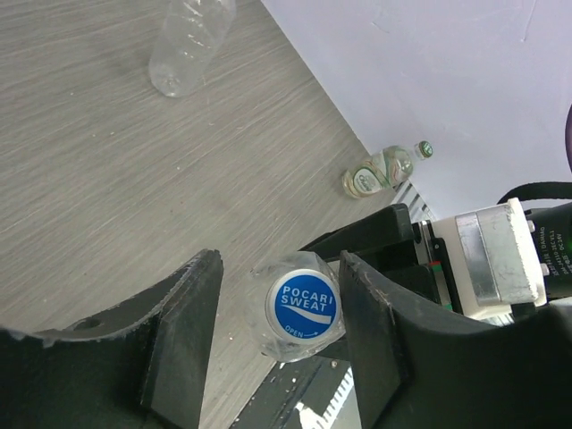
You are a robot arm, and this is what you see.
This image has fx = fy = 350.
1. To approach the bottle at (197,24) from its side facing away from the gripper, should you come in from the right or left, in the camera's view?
left
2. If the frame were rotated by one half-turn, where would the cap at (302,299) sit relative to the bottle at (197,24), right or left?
left
